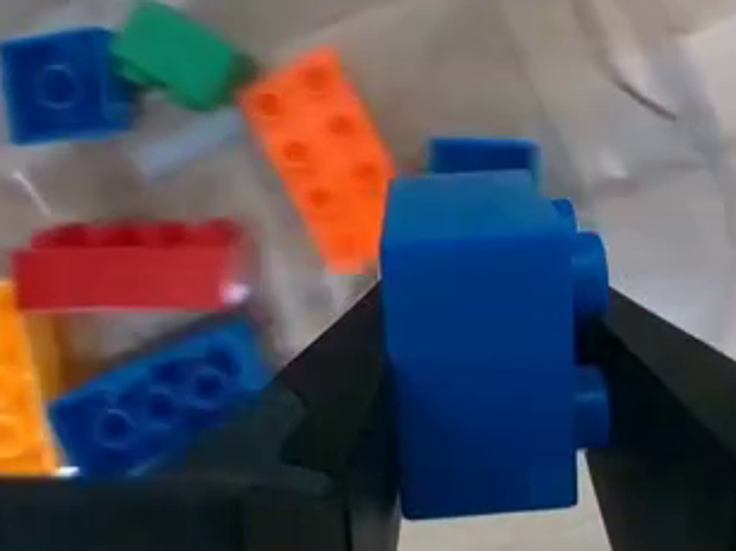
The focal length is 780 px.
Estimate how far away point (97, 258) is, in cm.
22.9
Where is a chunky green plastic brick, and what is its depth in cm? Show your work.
Pixel: (171, 56)
Edges: (167, 90), (199, 25)
Span in pixels = √((199 − 167)² + (90 − 25)²) = 72 px
Physical span ≈ 2.0 cm
Distance from the camera = focal length × physical span ÷ span in pixels = 780 × 2.0 ÷ 72 = 21.7 cm
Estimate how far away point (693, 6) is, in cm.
25.9
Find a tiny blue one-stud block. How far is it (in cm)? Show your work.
Pixel: (66, 92)
Edges: (2, 97), (116, 77)
Span in pixels = √((116 − 2)² + (97 − 77)²) = 116 px
Physical span ≈ 3.5 cm
Distance from the camera = focal length × physical span ÷ span in pixels = 780 × 3.5 ÷ 116 = 23.5 cm
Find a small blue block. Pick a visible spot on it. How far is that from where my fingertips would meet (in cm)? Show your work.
Where the fingertips would meet: pixel (495, 312), depth ≈ 11.0 cm
Small blue block: pixel (455, 155), depth ≈ 23.6 cm
Ahead = object depth − fingertip depth = 23.6 − 11.0 = 12.6 cm
Right of the fingertips ≈ 0.0 cm
Down from the fingertips ≈ -2.5 cm
Distance = √(ahead² + right² + down²) = √(12.6² + 0.0² + (-2.5)²) = 12.8 cm
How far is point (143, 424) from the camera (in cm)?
24.1
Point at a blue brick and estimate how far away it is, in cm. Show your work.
Pixel: (131, 419)
Edges: (62, 450), (262, 361)
Span in pixels = √((262 − 62)² + (450 − 361)²) = 219 px
Physical span ≈ 6.7 cm
Distance from the camera = focal length × physical span ÷ span in pixels = 780 × 6.7 ÷ 219 = 23.9 cm
